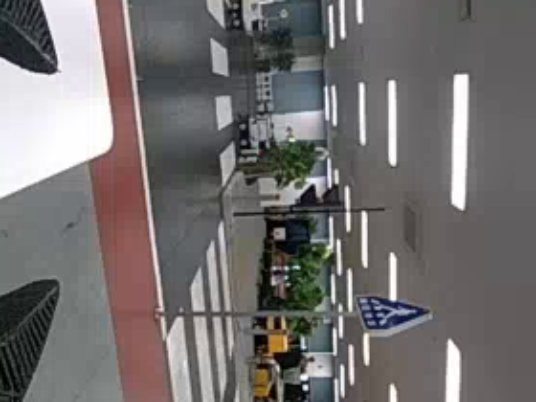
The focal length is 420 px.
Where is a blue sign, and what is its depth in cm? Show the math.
Position in the image: (389, 314)
Edges: (360, 316), (429, 316)
Span in the image = 429 - 360 = 69 px
Real span ~ 46.0 cm
Distance from the camera = focal length * real span / span in the image = 420 * 46.0 / 69 = 280.0 cm
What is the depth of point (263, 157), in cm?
958.8
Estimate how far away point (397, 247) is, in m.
6.404
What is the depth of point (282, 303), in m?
10.838
